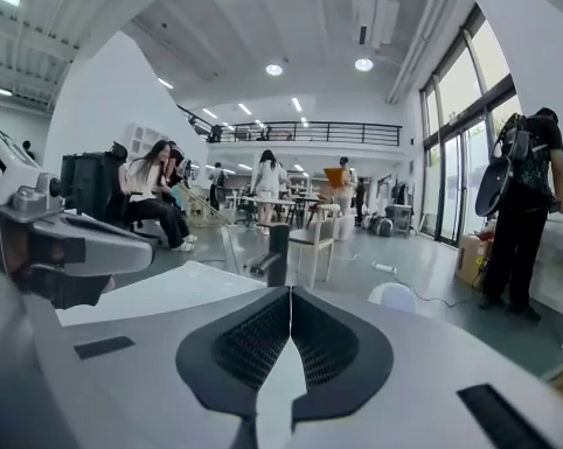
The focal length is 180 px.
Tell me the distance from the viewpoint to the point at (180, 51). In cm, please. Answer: approximately 394 centimeters
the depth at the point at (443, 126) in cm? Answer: approximately 270 centimeters
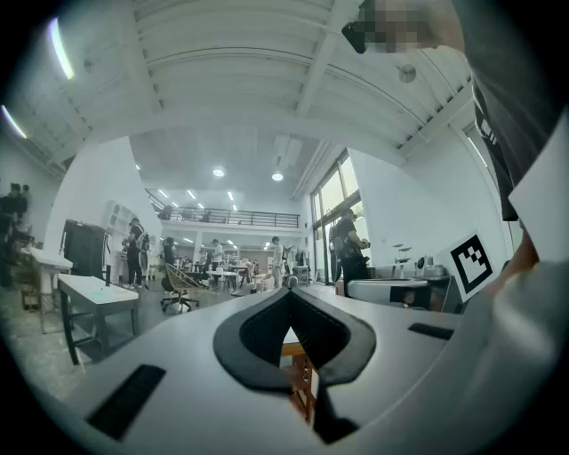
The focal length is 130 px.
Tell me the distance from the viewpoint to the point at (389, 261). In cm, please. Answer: approximately 209 centimeters
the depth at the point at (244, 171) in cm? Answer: approximately 620 centimeters
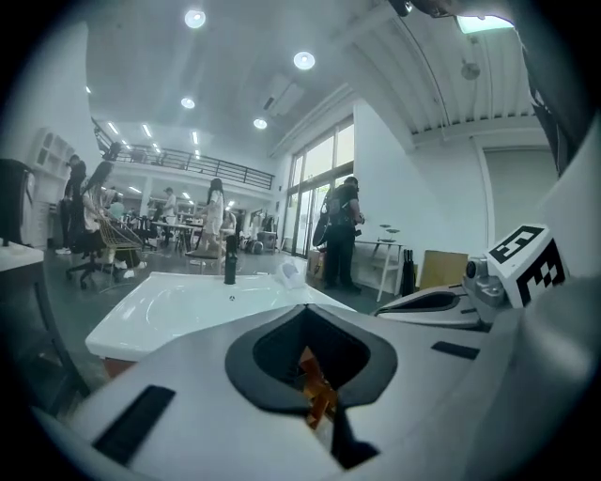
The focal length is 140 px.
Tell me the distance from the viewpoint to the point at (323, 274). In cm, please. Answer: approximately 238 centimeters
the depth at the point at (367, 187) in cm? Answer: approximately 258 centimeters
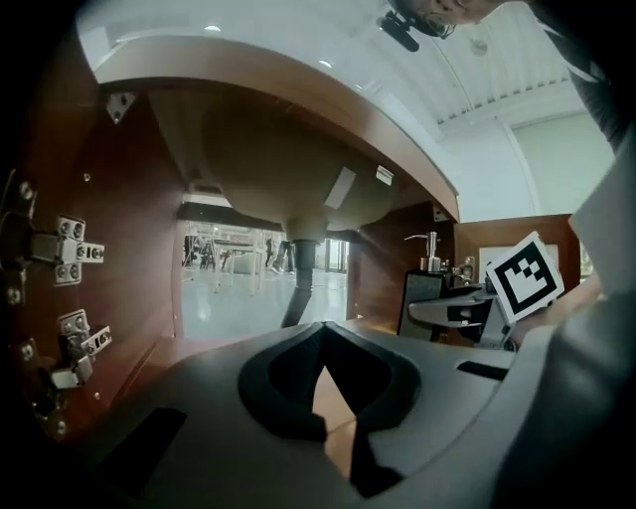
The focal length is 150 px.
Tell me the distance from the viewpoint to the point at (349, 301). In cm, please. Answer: approximately 59 centimeters
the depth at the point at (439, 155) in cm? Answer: approximately 183 centimeters
